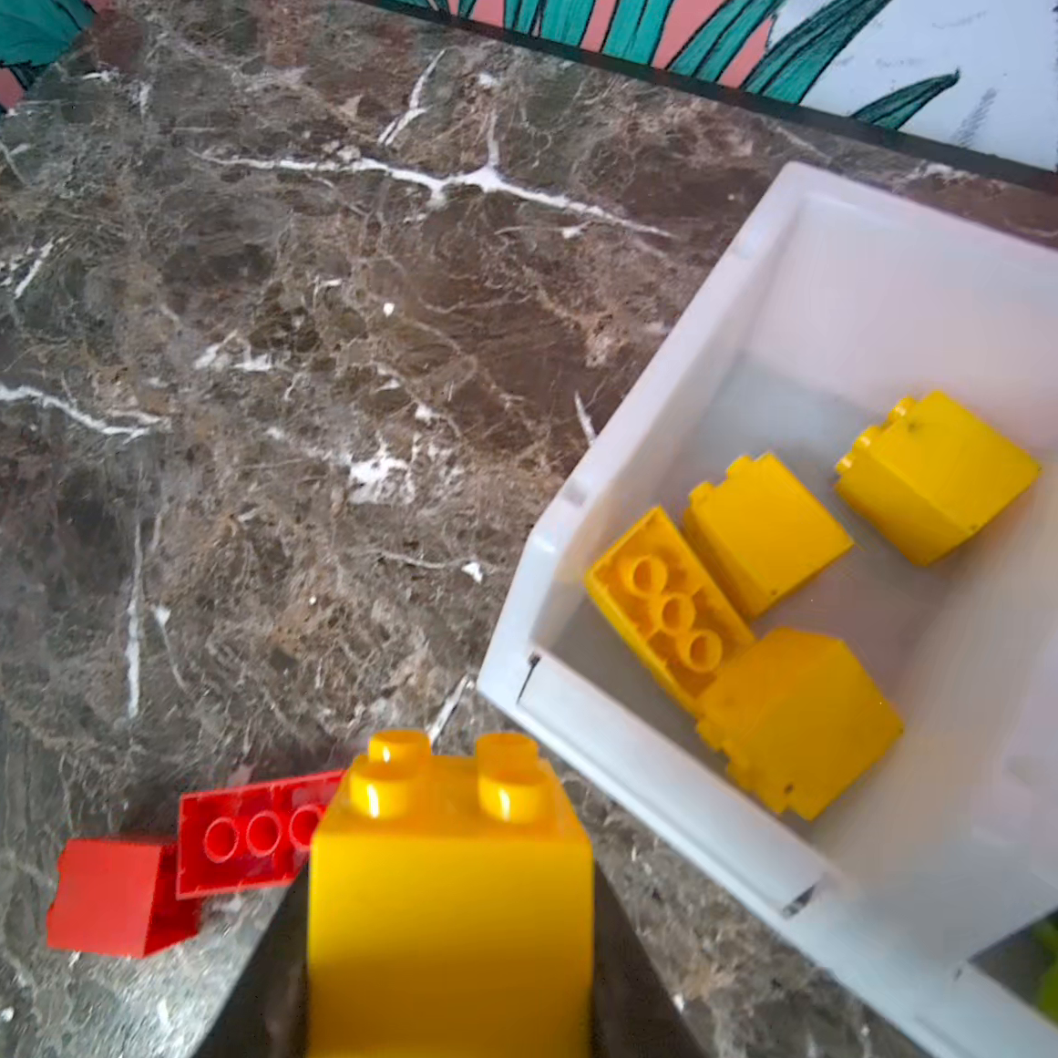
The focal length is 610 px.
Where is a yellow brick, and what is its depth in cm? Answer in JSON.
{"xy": [450, 869], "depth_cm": 7.0}
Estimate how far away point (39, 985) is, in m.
0.234
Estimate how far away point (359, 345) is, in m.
0.302
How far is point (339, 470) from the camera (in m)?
0.281
